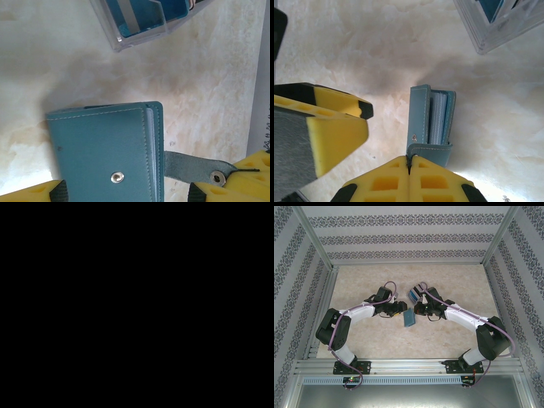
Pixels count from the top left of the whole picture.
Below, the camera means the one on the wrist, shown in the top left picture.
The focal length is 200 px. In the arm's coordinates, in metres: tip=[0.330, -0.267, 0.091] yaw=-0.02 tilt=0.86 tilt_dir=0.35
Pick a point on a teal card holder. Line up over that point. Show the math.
Teal card holder: pixel (105, 167)
Where the gripper would land: (65, 159)
Offset right in the image ≈ 0.021 m
Offset up in the image ≈ -0.008 m
Image right, in the arm's axes = (cos(yaw), sin(yaw)) = (cos(-0.02), sin(-0.02)) = (1.000, -0.020)
Image up, in the arm's axes = (-sin(yaw), cos(yaw)) = (0.020, 1.000)
Move = offset right · image right + offset up · image up = 0.021 · (1.000, -0.020) + (-0.008) · (0.020, 1.000) = (0.021, -0.008) m
Goal = tip + move = (0.330, -0.267) + (0.021, -0.008) = (0.351, -0.275) m
Length of the move = √(0.021² + (-0.008)²) = 0.022 m
Lined up to begin with (within 0.02 m)? 0.022 ≥ 0.02, so no
